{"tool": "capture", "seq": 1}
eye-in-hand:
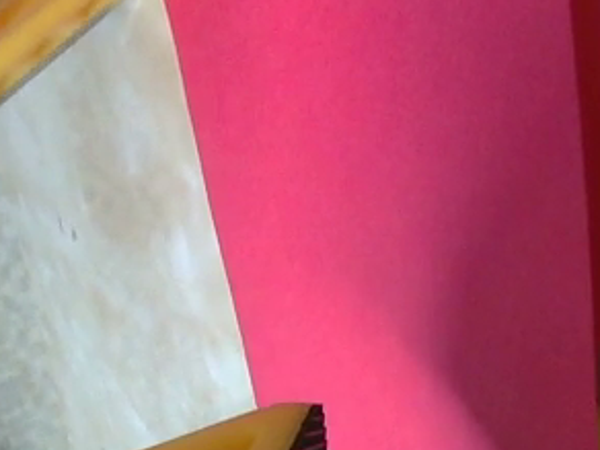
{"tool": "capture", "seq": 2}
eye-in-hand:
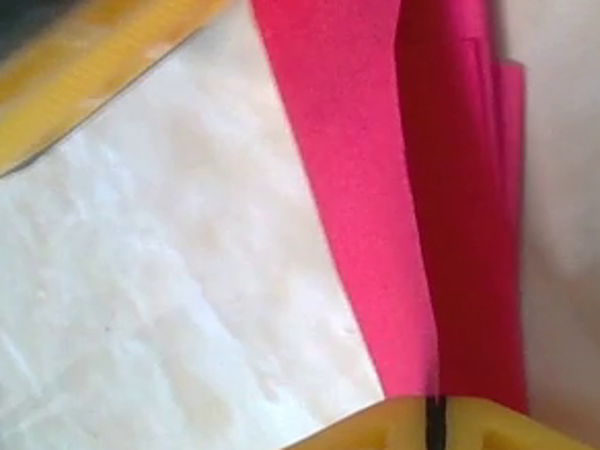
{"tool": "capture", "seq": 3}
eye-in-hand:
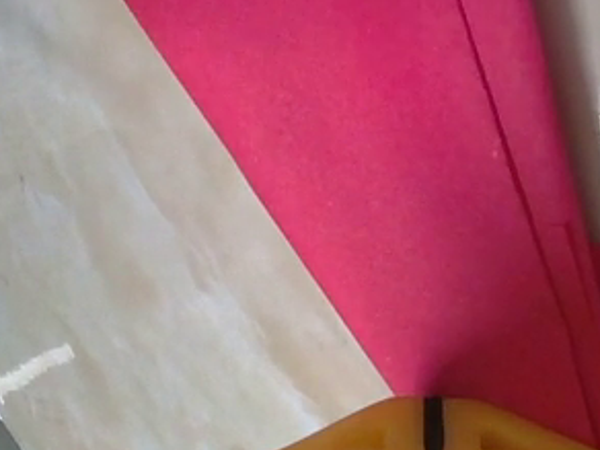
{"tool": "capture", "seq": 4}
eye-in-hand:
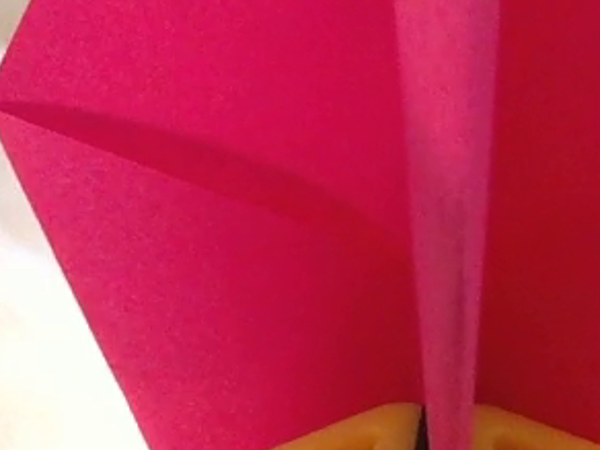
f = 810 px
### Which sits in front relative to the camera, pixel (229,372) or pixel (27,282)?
Weighing pixel (229,372) against pixel (27,282) for camera distance, the nearer is pixel (229,372).

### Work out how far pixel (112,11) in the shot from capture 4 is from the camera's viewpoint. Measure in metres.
The range from the camera to pixel (112,11) in the shot from capture 4 is 0.101 m.

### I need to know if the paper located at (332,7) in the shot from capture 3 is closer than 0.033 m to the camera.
no

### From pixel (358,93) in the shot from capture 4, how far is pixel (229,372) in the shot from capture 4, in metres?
The Euclidean distance from pixel (358,93) in the shot from capture 4 to pixel (229,372) in the shot from capture 4 measures 0.040 m.

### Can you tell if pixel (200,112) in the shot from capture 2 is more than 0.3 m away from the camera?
no

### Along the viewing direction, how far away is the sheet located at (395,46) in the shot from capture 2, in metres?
The distance between the lens and the sheet located at (395,46) in the shot from capture 2 is 0.097 m.

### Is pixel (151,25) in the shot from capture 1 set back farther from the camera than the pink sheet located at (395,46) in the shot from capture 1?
yes

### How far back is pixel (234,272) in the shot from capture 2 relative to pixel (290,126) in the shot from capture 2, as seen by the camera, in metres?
Depth-wise, pixel (234,272) in the shot from capture 2 exceeds pixel (290,126) in the shot from capture 2 by 0.027 m.

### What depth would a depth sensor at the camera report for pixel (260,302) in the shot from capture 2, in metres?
The distance between the camera and pixel (260,302) in the shot from capture 2 comes out to 0.142 m.

